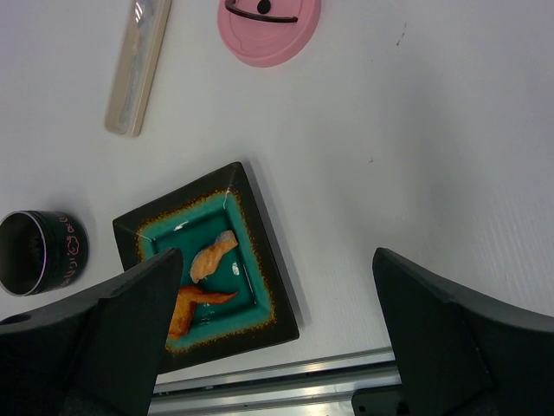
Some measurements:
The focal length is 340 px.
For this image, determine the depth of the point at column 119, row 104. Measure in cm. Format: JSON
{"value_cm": 45.9}
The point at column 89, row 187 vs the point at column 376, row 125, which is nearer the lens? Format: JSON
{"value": "point at column 376, row 125"}
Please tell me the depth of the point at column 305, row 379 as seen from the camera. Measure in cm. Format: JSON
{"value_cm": 37.9}
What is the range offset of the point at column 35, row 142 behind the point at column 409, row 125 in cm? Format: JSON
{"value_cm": 21.1}
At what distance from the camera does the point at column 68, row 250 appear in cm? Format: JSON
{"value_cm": 46.6}
